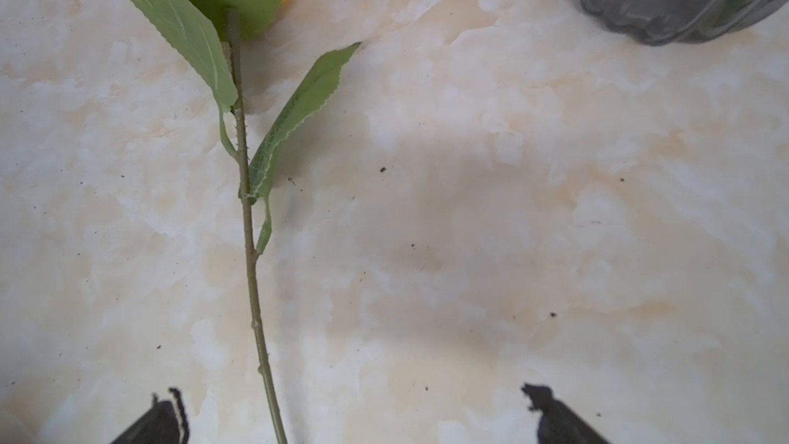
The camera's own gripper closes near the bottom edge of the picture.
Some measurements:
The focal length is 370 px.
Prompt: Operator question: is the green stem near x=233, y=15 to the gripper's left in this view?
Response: Yes

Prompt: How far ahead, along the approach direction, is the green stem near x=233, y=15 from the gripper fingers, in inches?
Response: About 5.7 in

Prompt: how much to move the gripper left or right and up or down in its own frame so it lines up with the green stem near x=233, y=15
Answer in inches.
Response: 2.5 in to the left and 3.6 in up

